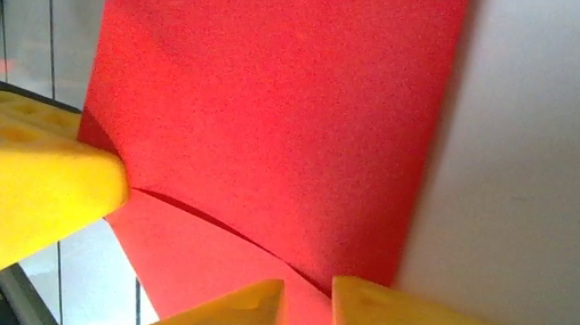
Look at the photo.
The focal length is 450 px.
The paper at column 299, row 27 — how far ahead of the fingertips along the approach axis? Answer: around 31mm
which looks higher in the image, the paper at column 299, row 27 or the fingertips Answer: the paper at column 299, row 27
